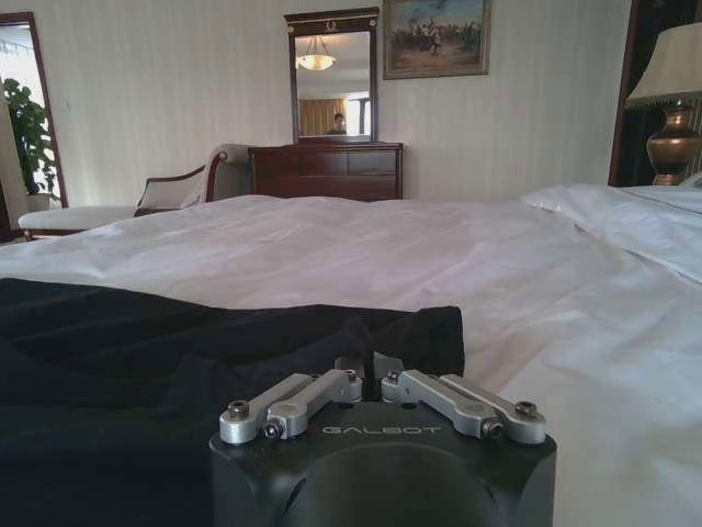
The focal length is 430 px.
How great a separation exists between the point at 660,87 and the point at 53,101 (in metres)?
4.679

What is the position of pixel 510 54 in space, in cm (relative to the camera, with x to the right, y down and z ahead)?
(125.0, -161.2, 322.8)

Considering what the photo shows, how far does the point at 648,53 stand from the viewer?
2.927 m

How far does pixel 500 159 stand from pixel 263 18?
223.8 cm

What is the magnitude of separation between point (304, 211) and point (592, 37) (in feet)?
10.038

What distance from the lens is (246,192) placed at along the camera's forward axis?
11.413 ft

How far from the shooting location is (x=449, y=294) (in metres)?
0.538

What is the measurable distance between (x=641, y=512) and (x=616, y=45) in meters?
3.835

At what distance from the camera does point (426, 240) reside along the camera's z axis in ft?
2.663

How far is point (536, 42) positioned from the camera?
10.429ft

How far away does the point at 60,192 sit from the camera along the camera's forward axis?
415.6cm

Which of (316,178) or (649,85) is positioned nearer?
(649,85)

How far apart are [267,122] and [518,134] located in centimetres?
206.4

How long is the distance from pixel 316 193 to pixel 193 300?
2.802 metres

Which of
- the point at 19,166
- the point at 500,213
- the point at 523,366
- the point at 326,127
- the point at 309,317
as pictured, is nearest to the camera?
the point at 523,366

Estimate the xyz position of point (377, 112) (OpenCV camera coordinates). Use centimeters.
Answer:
(26.2, -125.7, 349.1)

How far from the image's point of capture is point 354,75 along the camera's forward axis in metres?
3.431

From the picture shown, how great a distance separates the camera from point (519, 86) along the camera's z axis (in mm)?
3272

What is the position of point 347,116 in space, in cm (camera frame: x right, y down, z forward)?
(1.2, -123.3, 352.5)

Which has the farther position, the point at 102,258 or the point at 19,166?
the point at 19,166

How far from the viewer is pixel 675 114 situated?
203.1cm

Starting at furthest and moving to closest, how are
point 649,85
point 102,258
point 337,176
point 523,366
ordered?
point 337,176 > point 649,85 > point 102,258 > point 523,366

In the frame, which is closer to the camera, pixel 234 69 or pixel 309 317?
pixel 309 317
